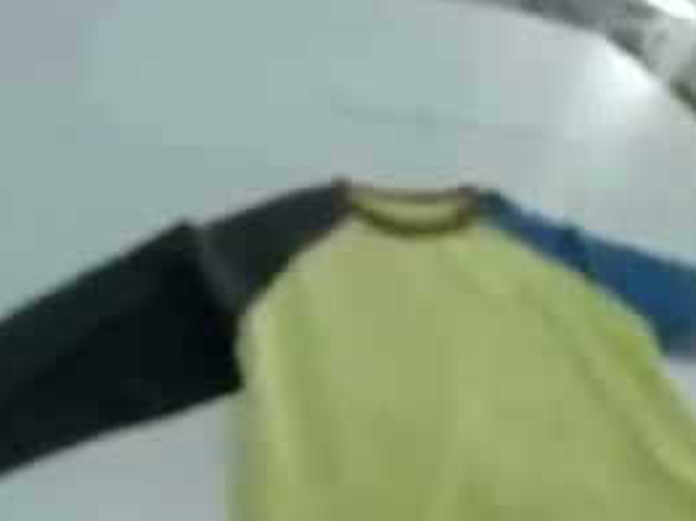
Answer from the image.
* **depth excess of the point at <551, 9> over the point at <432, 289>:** 195cm.
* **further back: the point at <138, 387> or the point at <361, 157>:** The point at <361, 157>.
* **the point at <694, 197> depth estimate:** 64cm.
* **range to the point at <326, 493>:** 27cm.
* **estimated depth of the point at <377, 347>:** 35cm.
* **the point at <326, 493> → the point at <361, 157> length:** 34cm.
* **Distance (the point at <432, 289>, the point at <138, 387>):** 22cm.
